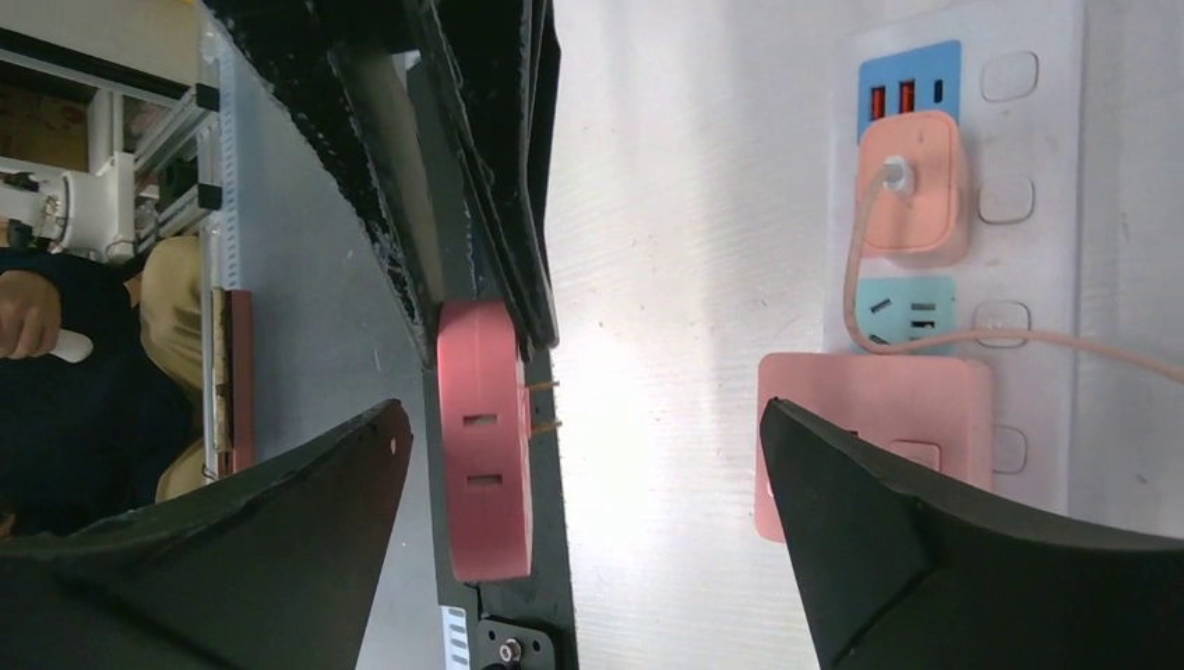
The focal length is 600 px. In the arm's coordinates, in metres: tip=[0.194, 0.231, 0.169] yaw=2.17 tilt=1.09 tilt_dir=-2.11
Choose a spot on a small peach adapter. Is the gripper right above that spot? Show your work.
Small peach adapter: at (919, 226)
Spot straight below the gripper: (587, 412)
Error right in the picture ≈ 0.061 m
Error up in the picture ≈ 0.053 m
Picture right, in the arm's axes = (cos(yaw), sin(yaw)) = (cos(2.17), sin(2.17)) = (-0.564, 0.826)
Picture up, in the arm's axes = (-sin(yaw), cos(yaw)) = (-0.826, -0.564)
Move = error right · picture right + error up · picture up = 0.061 · (-0.564, 0.826) + 0.053 · (-0.826, -0.564) = (-0.078, 0.020) m
Goal = tip + move = (0.194, 0.231) + (-0.078, 0.020) = (0.116, 0.251) m
Length of the move = √((-0.078)² + 0.020²) = 0.081 m
Lined up (within 0.02 m)? 0.081 ≥ 0.02, so no
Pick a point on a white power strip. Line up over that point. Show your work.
White power strip: at (1021, 35)
Spot straight below the gripper: (587, 412)
Error right in the picture ≈ 0.086 m
Error up in the picture ≈ 0.119 m
Picture right, in the arm's axes = (cos(yaw), sin(yaw)) = (cos(2.17), sin(2.17)) = (-0.564, 0.826)
Picture up, in the arm's axes = (-sin(yaw), cos(yaw)) = (-0.826, -0.564)
Move = error right · picture right + error up · picture up = 0.086 · (-0.564, 0.826) + 0.119 · (-0.826, -0.564) = (-0.147, 0.004) m
Goal = tip + move = (0.194, 0.231) + (-0.147, 0.004) = (0.047, 0.235) m
Length of the move = √((-0.147)² + 0.004²) = 0.147 m
Already lined up (within 0.02 m)? 0.147 ≥ 0.02, so no
